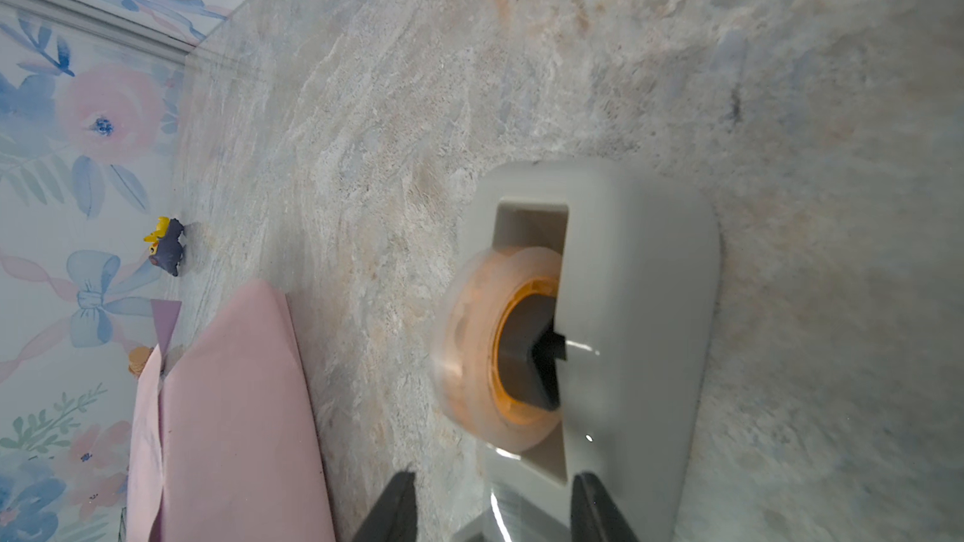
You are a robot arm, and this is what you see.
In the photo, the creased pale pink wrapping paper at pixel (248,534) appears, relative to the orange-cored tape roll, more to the left.
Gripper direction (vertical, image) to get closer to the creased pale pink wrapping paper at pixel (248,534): down.
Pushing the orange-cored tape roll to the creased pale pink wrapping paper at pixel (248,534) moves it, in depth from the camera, farther
